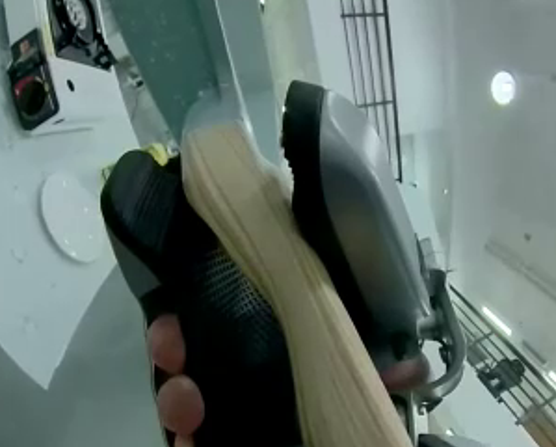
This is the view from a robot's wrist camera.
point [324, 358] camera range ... 7 cm.
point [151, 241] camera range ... 11 cm.
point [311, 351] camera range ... 8 cm.
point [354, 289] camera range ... 9 cm.
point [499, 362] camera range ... 286 cm.
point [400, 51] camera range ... 424 cm.
